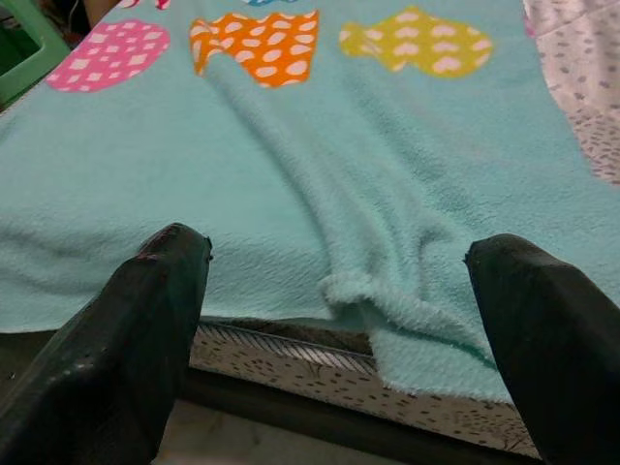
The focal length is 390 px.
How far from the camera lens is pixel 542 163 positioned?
0.22 metres

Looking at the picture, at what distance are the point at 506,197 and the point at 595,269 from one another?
5.3 cm

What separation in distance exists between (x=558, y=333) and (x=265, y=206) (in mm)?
180

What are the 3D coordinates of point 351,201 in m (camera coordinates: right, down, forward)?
(0.021, -0.015, 0.213)

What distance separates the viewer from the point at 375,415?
33.6cm

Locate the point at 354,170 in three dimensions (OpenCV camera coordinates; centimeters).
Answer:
(2.5, -3.5, 23.2)

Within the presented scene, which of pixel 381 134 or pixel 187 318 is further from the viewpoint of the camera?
pixel 381 134

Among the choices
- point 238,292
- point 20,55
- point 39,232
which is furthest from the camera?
point 20,55

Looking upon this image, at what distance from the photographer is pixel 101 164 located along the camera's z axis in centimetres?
28.6

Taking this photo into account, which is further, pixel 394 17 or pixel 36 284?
pixel 394 17

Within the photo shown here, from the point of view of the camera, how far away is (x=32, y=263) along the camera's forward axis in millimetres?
271

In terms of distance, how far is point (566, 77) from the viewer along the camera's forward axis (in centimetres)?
27.8

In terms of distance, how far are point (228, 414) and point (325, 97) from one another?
49.1 cm

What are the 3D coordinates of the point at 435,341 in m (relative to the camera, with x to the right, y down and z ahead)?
(0.053, 0.048, 0.167)

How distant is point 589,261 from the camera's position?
0.18m

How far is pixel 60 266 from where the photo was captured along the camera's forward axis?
0.27 metres

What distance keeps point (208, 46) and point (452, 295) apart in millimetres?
308

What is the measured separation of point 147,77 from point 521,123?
31.6 cm

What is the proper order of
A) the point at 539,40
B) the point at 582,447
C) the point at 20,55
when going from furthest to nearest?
the point at 20,55, the point at 539,40, the point at 582,447

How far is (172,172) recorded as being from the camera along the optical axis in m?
0.27

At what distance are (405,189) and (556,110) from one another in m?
0.12

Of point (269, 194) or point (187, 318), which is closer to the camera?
point (187, 318)

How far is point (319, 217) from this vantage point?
21.3 centimetres
